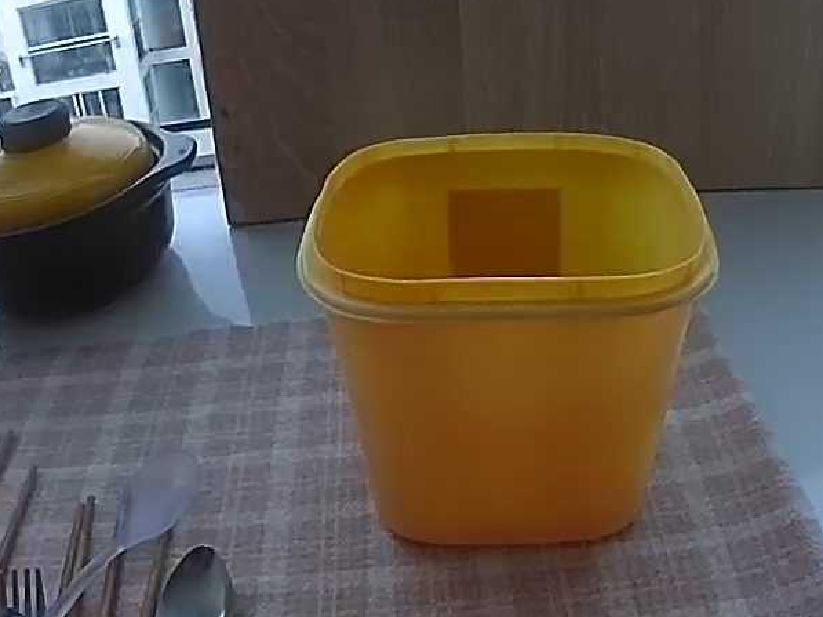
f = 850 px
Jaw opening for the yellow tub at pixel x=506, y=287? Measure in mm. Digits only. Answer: 120
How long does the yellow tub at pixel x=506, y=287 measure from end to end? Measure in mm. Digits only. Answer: 172
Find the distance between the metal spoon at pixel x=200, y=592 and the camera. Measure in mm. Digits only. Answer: 340
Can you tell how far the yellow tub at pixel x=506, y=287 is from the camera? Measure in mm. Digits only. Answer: 262
